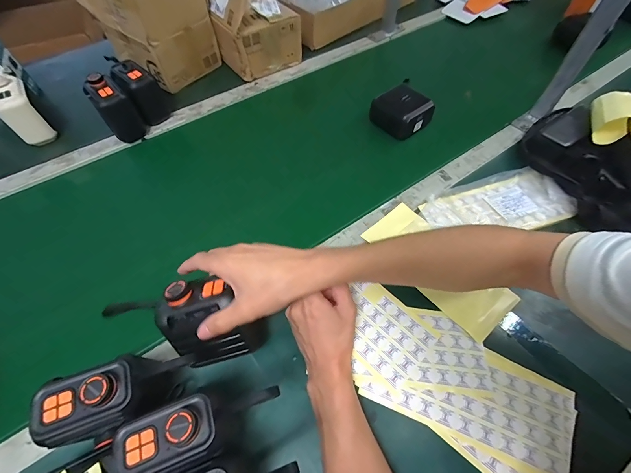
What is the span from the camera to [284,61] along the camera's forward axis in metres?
0.688

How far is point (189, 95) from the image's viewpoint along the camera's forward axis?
0.648m

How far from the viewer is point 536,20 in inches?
33.74

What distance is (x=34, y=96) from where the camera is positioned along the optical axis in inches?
21.08

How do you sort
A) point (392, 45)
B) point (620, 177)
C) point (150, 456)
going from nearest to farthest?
point (150, 456)
point (620, 177)
point (392, 45)

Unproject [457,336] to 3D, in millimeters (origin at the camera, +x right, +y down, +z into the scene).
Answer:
(175, 124, 366)

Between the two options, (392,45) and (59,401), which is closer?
(59,401)

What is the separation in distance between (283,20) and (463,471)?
0.787m

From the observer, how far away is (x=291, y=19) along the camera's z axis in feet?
2.059

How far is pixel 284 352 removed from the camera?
362 millimetres

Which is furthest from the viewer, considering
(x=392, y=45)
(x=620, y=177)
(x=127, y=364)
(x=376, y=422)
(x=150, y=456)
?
(x=392, y=45)

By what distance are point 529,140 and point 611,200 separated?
0.497 feet

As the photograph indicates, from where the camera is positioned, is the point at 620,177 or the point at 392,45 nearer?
the point at 620,177

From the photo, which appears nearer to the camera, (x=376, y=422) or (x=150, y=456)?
(x=150, y=456)

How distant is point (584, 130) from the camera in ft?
1.584

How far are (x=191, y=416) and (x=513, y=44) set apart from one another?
3.760 ft

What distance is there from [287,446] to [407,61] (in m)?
0.925

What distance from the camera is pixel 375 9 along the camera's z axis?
2.430ft

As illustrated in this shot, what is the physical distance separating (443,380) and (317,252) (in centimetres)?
21.4

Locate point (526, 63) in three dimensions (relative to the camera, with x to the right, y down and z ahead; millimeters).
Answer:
(631, -518, 886)

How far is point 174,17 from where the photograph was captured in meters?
0.574

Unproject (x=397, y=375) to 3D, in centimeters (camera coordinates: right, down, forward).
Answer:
(9.4, 16.1, 34.3)

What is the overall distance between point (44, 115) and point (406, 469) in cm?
78.9
